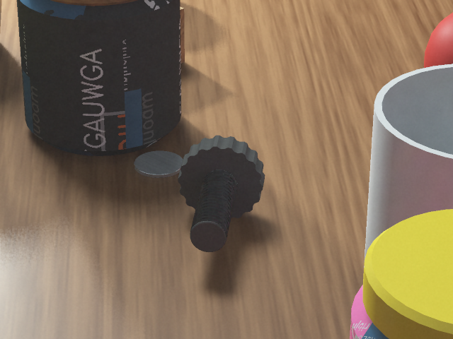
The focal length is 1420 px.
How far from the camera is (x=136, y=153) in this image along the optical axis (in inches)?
27.62

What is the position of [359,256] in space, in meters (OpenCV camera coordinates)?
(0.058, 0.038, 0.620)

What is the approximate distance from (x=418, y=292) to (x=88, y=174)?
29.9cm

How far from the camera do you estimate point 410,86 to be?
0.595m

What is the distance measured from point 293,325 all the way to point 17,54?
0.300 meters

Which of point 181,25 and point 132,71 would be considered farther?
point 181,25

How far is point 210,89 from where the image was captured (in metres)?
0.765

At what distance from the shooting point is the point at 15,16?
0.851 m

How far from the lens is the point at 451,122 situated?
613mm

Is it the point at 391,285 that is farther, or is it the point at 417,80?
the point at 417,80

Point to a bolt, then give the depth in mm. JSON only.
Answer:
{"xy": [219, 187], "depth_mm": 621}

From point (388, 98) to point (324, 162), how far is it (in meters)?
0.116

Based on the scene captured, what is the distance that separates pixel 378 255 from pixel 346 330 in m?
0.148

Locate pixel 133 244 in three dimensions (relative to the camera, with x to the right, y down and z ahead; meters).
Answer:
(-0.041, 0.033, 0.628)

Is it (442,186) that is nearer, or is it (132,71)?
(442,186)

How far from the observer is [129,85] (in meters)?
0.678

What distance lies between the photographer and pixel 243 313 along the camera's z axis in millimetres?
582

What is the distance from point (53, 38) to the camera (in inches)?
26.25
